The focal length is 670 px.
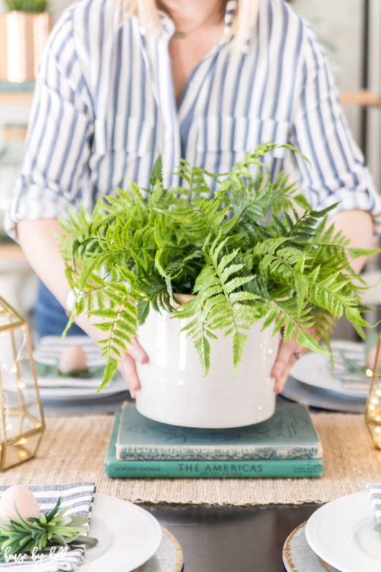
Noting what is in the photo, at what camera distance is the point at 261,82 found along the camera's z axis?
1374 millimetres

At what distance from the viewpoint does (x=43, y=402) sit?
3.40 ft

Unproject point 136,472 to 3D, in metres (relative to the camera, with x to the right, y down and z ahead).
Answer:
(-0.06, 0.22, 0.79)

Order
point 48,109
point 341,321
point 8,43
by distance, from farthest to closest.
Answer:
1. point 341,321
2. point 8,43
3. point 48,109

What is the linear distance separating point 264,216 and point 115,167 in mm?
665

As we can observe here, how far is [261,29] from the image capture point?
1.37 meters

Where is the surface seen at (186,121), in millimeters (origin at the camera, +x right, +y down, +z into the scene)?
(-7, -341, 1375)

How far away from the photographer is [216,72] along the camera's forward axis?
1.35 m

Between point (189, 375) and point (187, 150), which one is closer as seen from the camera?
point (189, 375)

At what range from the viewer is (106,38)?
1.30m

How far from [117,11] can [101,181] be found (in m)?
0.33

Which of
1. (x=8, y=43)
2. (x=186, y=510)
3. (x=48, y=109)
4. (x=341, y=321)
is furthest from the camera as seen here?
(x=341, y=321)

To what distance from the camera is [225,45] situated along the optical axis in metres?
1.35

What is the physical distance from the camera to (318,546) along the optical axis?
565mm

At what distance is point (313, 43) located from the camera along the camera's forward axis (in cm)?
136

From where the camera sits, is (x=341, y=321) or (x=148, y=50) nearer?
(x=148, y=50)

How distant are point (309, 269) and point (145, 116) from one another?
0.73 m

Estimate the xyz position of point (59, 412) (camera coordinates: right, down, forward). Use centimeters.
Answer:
(-20, 19, 100)

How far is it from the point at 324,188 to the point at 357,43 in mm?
1812

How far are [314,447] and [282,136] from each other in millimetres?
749

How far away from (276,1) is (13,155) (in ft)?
5.04

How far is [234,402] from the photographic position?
30.2 inches
